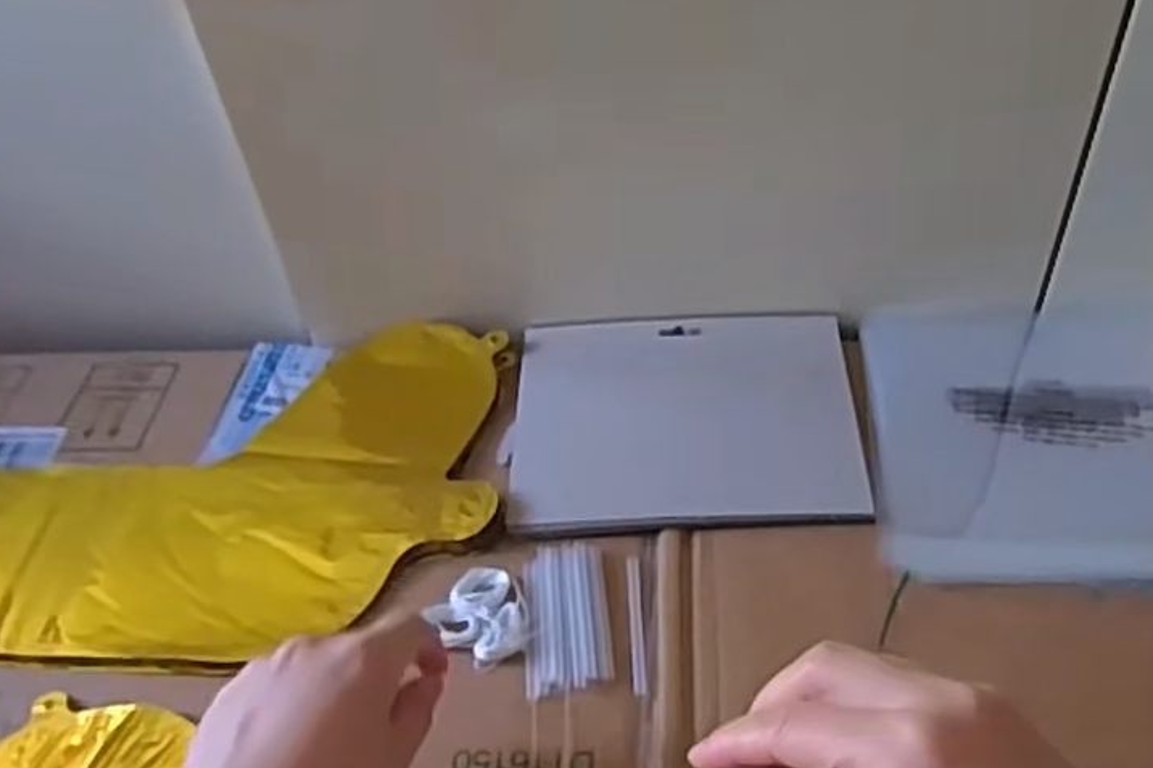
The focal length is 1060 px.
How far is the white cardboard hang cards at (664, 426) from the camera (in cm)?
59.3
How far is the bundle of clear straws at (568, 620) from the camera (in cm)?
51.5
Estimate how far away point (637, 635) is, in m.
0.51
